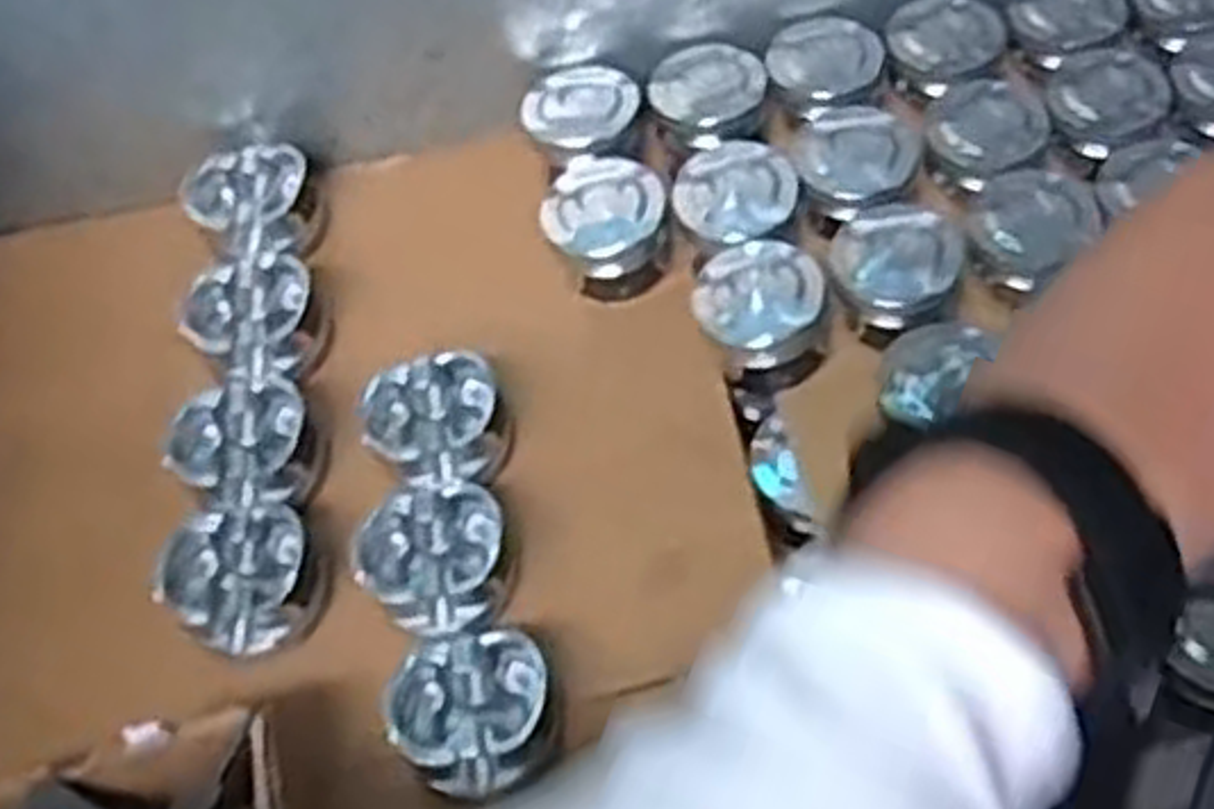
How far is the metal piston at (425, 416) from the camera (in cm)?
90.8
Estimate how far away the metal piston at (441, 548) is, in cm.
85.8
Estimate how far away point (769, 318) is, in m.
0.90
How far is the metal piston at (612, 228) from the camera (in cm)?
98.0
